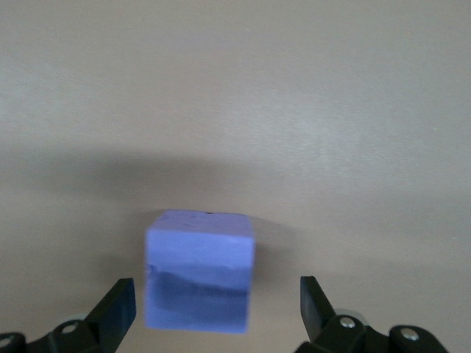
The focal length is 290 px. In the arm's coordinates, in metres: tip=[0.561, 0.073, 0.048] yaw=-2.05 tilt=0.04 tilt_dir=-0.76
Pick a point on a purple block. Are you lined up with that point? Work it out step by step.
Purple block: at (200, 253)
Spot straight below the gripper: (218, 281)
Gap right in the picture ≈ -0.009 m
Gap up in the picture ≈ 0.020 m
Picture right, in the arm's axes = (cos(yaw), sin(yaw)) = (cos(-2.05), sin(-2.05)) = (-0.461, -0.887)
Picture up, in the arm's axes = (-sin(yaw), cos(yaw)) = (0.887, -0.461)
Move = gap right × picture right + gap up × picture up = -0.009 × (-0.461, -0.887) + 0.020 × (0.887, -0.461) = (0.022, -0.001) m
Goal = tip + move = (0.561, 0.073) + (0.022, -0.001) = (0.583, 0.072) m
Distance to move = √(0.022² + (-0.001)²) = 0.022 m
Lined up (within 0.02 m)? 0.022 ≥ 0.02, so no
